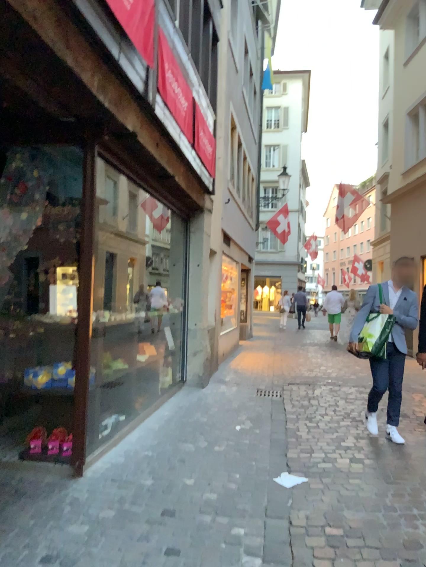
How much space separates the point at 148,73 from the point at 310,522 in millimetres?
3281

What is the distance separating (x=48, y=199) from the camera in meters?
4.28

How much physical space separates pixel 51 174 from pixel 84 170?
676mm

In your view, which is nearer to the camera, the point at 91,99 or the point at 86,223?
the point at 91,99

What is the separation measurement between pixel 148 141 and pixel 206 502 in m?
2.90

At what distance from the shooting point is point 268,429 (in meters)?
4.78

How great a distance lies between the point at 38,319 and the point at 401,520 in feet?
9.46

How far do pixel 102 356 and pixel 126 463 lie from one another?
1090mm

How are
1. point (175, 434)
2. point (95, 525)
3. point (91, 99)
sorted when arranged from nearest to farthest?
point (95, 525) → point (91, 99) → point (175, 434)

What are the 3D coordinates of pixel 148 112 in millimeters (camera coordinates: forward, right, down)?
(3982, -532, -1379)

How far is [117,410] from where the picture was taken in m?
4.61

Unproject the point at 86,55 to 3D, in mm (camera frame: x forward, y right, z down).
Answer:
(2805, -741, -1312)

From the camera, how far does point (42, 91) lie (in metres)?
2.81

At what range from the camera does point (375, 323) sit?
444 cm

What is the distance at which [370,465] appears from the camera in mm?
3811

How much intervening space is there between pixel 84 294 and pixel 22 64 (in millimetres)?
1549

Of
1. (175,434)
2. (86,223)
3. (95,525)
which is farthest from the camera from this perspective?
(175,434)

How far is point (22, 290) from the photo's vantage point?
3.94 metres

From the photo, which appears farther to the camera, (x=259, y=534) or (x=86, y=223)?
(x=86, y=223)

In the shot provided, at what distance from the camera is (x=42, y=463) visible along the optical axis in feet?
11.7

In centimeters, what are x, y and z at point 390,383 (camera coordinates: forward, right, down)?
(449, 169, 100)

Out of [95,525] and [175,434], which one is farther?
[175,434]

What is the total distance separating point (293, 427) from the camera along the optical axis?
4867mm
